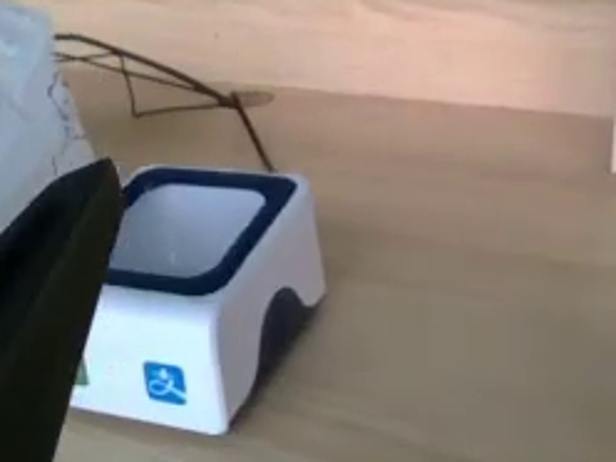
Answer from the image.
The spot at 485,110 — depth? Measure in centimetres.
~63.0 cm
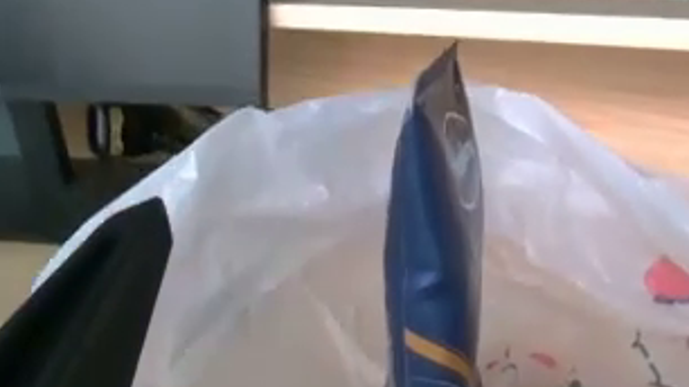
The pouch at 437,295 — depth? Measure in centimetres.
~23.2 cm
